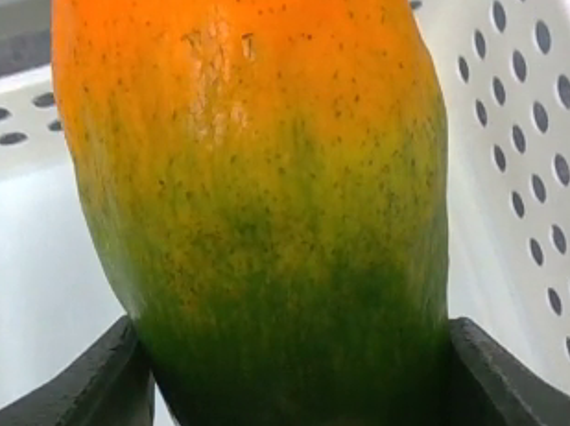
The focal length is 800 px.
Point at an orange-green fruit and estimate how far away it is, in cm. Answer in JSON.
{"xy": [253, 109], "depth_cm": 9.4}
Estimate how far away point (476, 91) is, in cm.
23.4
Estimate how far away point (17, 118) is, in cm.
21.4
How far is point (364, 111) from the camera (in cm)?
9.8
